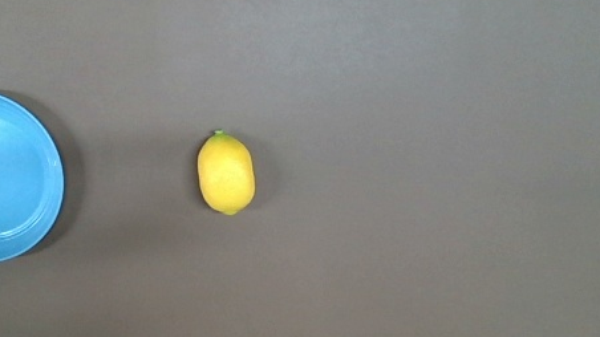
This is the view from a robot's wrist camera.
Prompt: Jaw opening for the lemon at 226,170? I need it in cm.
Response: Something like 5.7 centimetres.

